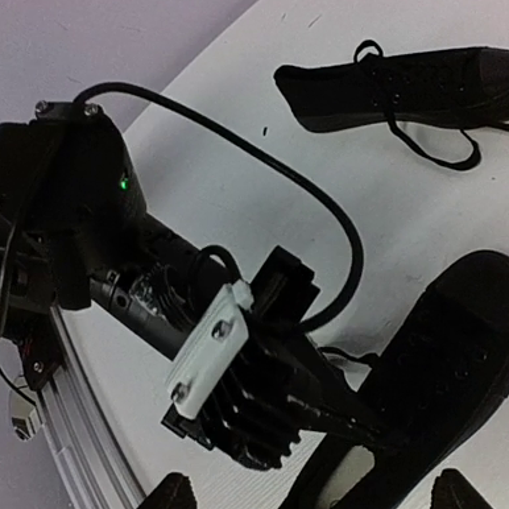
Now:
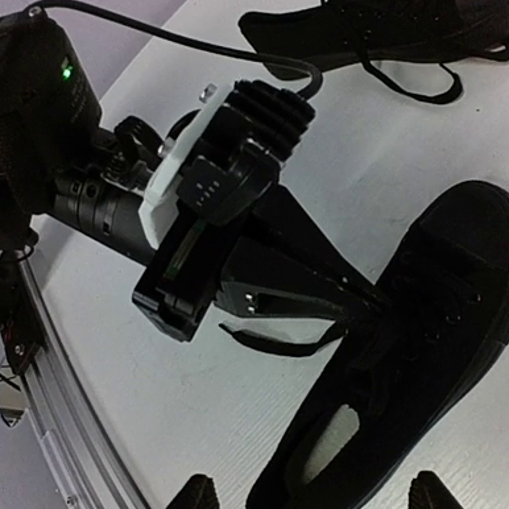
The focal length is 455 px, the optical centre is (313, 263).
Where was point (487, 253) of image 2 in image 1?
[494, 318]
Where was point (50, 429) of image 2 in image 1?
[66, 446]
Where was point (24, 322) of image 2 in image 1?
[44, 340]
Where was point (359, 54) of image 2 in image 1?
[386, 115]
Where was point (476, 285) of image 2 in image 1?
[483, 345]
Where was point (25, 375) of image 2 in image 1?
[42, 391]
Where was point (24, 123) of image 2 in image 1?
moved
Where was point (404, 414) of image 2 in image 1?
[412, 456]
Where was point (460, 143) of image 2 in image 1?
[475, 209]
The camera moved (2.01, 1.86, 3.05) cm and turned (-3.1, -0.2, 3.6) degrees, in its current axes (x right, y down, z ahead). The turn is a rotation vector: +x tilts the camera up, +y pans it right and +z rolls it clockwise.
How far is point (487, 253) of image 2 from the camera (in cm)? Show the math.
Same point in image 1: (494, 318)
Lens distortion: too large to triangulate
Depth: about 25.1 cm
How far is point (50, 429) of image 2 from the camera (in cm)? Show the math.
Same point in image 1: (66, 446)
Lens distortion: too large to triangulate
Depth: about 41.6 cm
